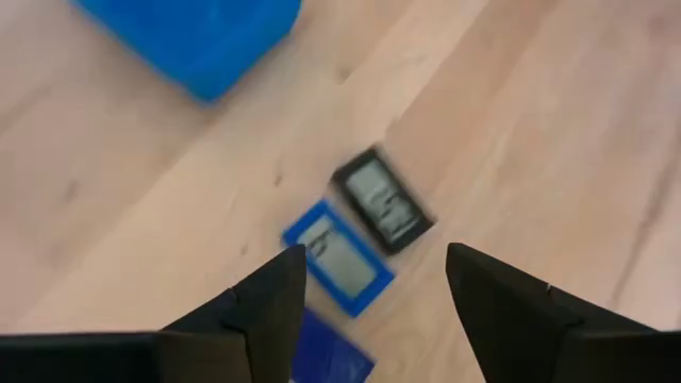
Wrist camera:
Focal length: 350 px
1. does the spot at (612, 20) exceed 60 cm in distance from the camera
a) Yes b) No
b
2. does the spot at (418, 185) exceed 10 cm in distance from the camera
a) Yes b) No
a
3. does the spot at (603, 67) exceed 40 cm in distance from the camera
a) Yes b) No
b
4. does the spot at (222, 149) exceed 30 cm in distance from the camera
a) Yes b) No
b
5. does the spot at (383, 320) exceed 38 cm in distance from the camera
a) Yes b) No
b
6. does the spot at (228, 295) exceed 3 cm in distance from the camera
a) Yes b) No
a
